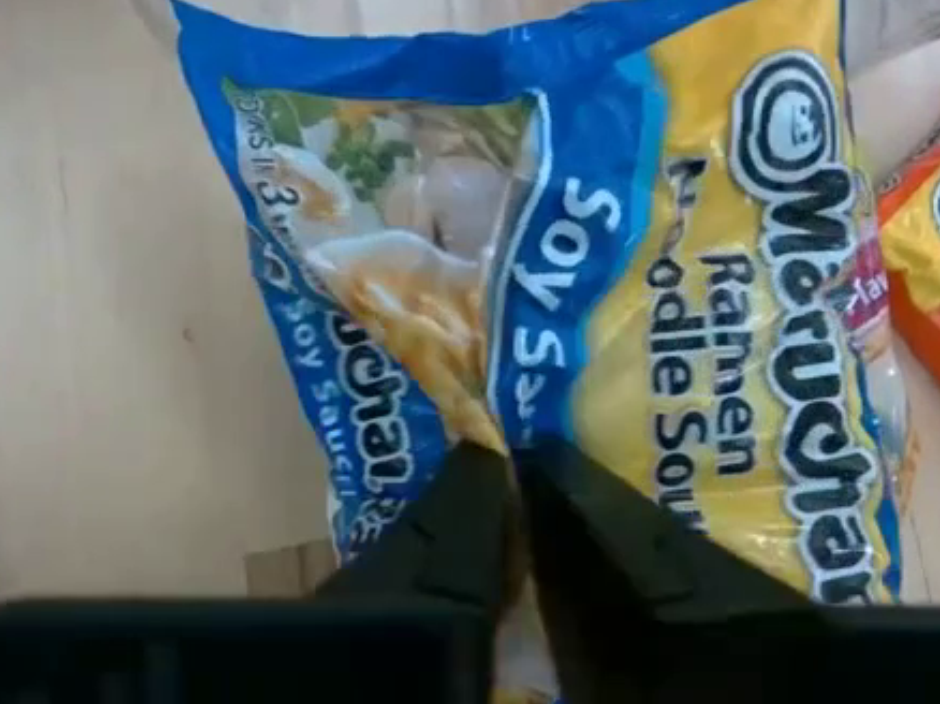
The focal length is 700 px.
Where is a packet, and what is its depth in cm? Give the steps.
Location: (554, 198)
Endpoints: (275, 324), (880, 271)
Span in the image = √((880 - 275)² + (324 - 271)²) = 607 px
Real span ≈ 9.7 cm
Distance from the camera = focal length × real span / span in the image = 700 × 9.7 / 607 = 11.2 cm
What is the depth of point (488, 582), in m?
0.062
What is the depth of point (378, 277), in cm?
10.3
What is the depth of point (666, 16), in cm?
10.1
